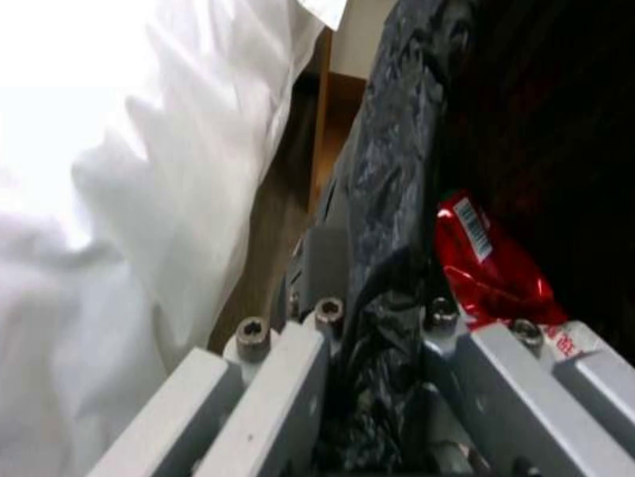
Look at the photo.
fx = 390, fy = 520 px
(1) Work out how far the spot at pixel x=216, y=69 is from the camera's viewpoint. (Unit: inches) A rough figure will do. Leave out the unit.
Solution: 11
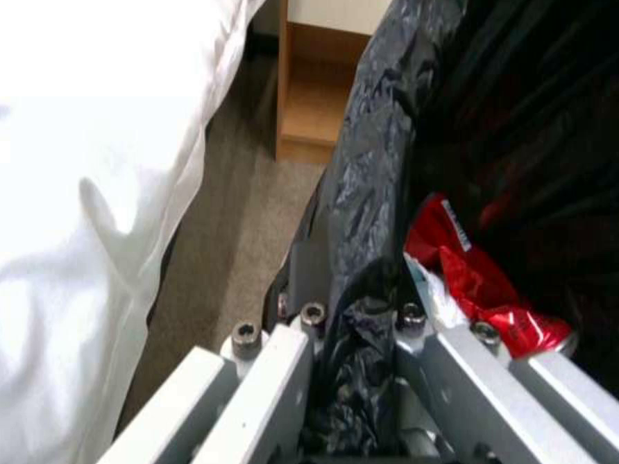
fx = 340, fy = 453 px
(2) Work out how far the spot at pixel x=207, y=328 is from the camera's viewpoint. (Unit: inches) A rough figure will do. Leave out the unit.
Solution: 25
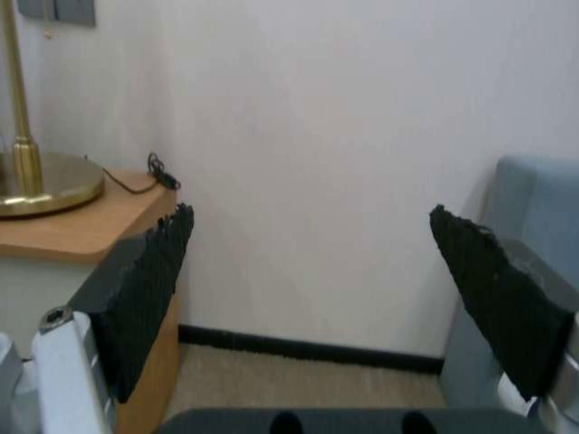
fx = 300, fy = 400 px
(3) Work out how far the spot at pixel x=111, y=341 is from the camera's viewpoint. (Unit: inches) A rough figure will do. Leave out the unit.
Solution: 3
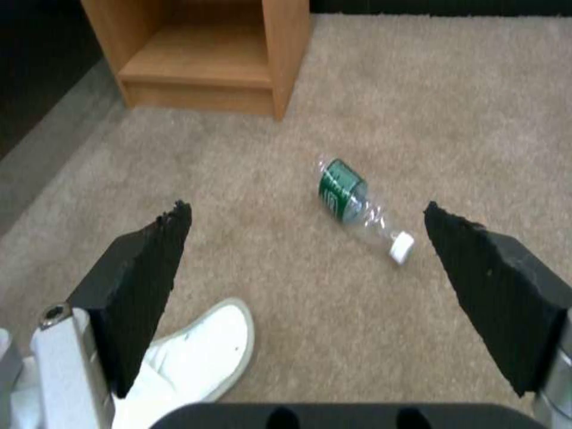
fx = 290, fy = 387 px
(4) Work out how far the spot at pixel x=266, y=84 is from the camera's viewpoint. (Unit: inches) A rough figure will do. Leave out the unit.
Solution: 22
